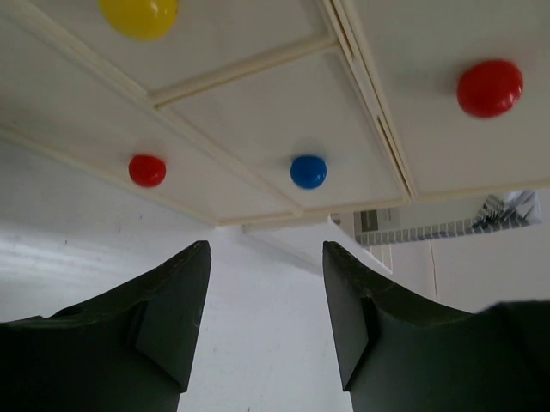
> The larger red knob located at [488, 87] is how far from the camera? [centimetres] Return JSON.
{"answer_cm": 10.8}
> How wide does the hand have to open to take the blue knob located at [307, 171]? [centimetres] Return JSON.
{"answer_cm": 1.9}
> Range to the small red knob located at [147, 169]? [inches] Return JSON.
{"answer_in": 7.0}
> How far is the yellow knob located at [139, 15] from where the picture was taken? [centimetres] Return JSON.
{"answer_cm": 8.2}
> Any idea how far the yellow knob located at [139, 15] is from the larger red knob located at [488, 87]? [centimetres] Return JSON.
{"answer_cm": 10.6}
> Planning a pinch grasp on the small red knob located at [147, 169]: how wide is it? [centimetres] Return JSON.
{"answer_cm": 1.9}
